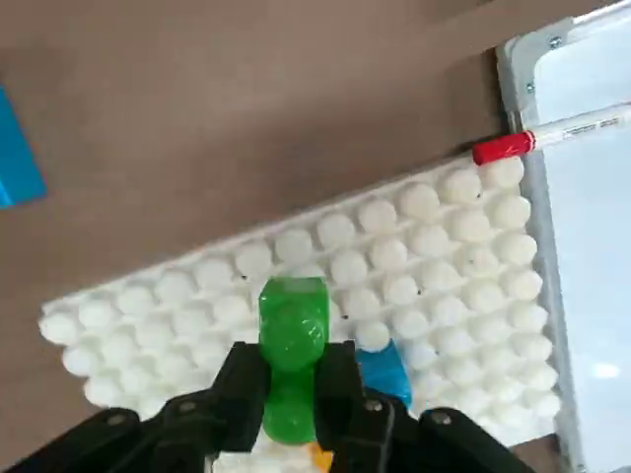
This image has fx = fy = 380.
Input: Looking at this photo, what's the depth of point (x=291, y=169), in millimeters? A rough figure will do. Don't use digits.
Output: two hundred ninety-four millimetres
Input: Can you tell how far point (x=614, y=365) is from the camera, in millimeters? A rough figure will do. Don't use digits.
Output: three hundred forty millimetres
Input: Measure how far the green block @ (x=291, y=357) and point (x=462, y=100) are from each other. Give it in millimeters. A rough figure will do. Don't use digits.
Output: two hundred forty-two millimetres
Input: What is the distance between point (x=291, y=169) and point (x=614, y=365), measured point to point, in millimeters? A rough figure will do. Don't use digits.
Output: three hundred thirty-five millimetres
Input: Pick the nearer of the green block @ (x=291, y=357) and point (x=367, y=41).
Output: the green block @ (x=291, y=357)
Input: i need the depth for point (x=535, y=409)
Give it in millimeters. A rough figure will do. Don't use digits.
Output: three hundred thirty-seven millimetres
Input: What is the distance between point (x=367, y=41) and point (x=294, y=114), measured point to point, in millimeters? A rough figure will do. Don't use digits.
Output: seventy-two millimetres
